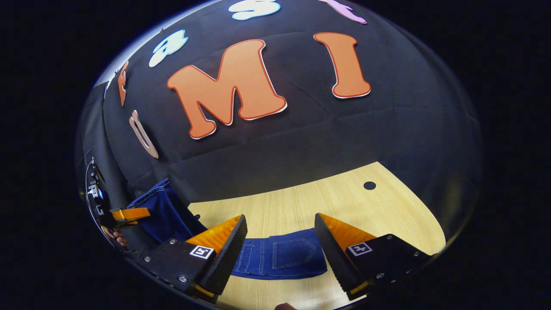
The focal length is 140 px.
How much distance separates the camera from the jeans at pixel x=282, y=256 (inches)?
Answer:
11.0
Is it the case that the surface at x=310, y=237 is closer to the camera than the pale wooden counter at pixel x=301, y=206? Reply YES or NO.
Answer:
YES
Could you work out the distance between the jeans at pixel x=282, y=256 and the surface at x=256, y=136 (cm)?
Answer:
42.0
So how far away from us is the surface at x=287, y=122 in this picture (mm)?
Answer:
412
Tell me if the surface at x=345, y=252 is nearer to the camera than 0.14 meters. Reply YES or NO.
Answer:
YES
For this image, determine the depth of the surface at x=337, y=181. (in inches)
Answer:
21.0
